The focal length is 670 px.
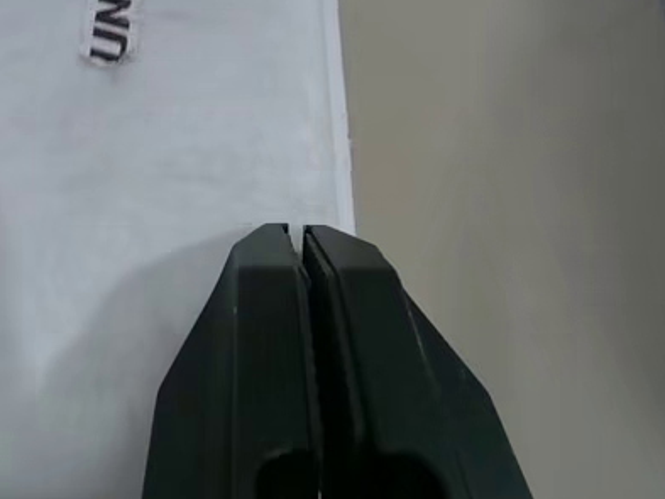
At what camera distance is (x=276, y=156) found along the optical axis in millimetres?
110

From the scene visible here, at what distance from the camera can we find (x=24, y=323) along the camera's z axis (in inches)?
3.57

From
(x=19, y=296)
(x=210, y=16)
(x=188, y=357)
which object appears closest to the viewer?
(x=188, y=357)

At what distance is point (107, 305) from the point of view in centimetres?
9.4

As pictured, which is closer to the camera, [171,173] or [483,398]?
[483,398]

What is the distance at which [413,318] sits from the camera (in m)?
0.075

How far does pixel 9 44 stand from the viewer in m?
0.106

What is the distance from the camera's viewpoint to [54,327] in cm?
9.1

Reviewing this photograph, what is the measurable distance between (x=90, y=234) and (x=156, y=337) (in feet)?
0.064

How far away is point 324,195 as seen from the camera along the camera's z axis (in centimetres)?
11.0

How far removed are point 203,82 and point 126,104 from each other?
0.045 ft

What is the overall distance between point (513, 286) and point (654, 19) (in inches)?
4.86

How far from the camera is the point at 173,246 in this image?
0.328 ft

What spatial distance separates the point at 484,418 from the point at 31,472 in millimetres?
56

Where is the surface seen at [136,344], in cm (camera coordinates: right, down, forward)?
(-2.7, 1.3, 9.2)

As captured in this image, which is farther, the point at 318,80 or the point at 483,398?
the point at 318,80

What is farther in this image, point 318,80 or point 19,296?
point 318,80

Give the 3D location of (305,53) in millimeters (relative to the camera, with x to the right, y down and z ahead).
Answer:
(-5, -36, 120)

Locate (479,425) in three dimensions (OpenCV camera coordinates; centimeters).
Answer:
(1.4, 1.7, 6.7)

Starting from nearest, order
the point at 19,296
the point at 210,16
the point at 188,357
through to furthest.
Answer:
the point at 188,357
the point at 19,296
the point at 210,16

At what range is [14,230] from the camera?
96 millimetres

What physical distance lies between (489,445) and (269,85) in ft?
0.236
